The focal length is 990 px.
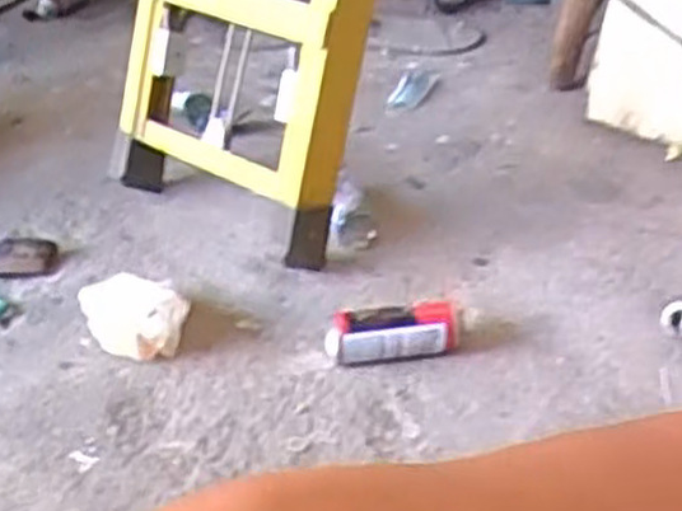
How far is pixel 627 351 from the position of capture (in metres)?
1.295

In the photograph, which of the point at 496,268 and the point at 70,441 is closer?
the point at 70,441

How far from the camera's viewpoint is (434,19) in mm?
2332

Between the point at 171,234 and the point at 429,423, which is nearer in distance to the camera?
the point at 429,423

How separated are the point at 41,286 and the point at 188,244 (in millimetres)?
254

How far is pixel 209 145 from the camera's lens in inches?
57.98

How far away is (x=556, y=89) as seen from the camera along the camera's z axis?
2069mm

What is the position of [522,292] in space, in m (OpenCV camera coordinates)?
(0.252, 0.051, 1.408)

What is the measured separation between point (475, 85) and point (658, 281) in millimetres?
771

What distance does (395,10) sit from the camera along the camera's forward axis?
2221mm

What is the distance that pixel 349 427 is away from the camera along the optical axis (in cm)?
117.9

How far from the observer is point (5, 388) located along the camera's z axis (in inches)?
48.40

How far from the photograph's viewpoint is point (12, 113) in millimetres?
2131

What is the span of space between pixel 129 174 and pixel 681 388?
3.027ft

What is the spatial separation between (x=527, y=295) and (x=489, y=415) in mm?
253

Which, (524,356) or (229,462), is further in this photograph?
(524,356)

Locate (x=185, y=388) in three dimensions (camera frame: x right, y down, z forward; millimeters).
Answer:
(-194, 164, 1232)

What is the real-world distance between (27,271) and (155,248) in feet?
0.708

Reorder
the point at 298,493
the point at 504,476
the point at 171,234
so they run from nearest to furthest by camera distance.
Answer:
the point at 298,493, the point at 504,476, the point at 171,234

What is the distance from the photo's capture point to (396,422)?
47.01 inches

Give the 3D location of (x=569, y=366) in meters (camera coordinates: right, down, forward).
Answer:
(0.285, 0.138, 1.277)

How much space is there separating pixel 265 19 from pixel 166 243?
42.5 cm

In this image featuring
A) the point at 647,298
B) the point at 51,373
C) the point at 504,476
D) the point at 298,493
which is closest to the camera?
the point at 298,493
